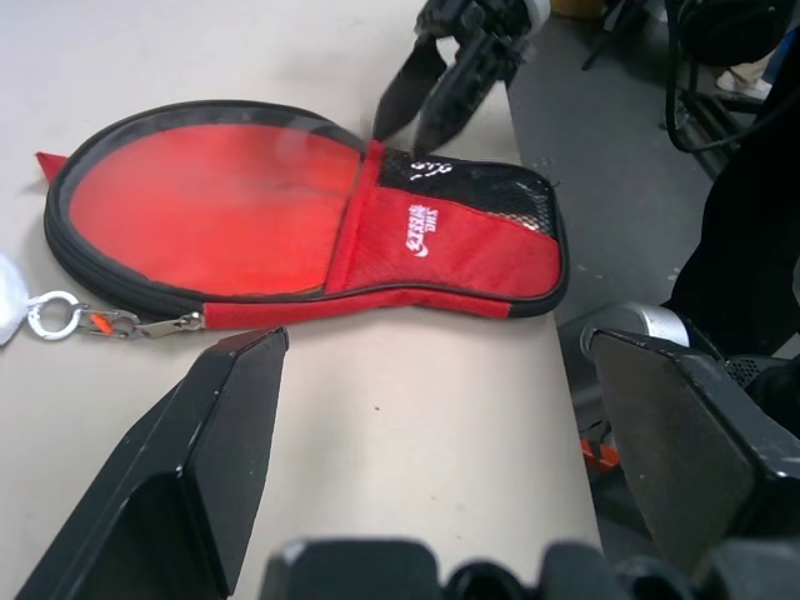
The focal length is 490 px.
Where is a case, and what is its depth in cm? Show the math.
Location: (251, 205)
Opposite edges: (44, 215), (560, 215)
Apparent size = 560 - 44 = 516 px
True size ≈ 26.8 cm
Distance from the camera = focal length · true size / apparent size = 490 · 26.8 / 516 = 25.4 cm
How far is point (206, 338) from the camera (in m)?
0.226
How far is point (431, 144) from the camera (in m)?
0.291
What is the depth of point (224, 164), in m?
0.286
